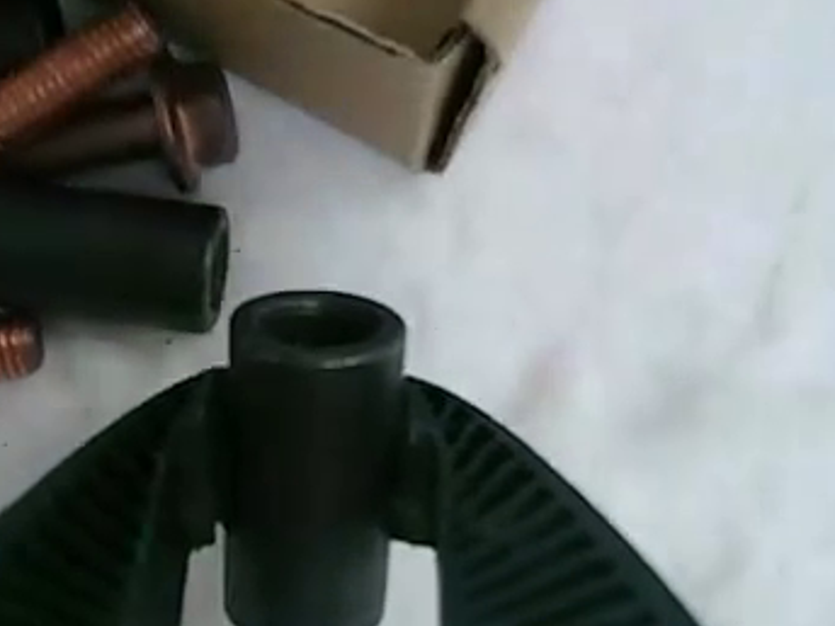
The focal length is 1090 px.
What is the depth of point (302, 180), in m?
0.174
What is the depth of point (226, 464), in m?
0.127
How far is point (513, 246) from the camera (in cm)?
17.1
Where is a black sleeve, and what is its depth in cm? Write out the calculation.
Location: (311, 401)
Endpoints: (231, 471), (396, 471)
Span in the image = 396 - 231 = 165 px
Real span: about 1.9 cm
Distance from the camera = focal length * real span / span in the image = 1090 * 1.9 / 165 = 12.6 cm
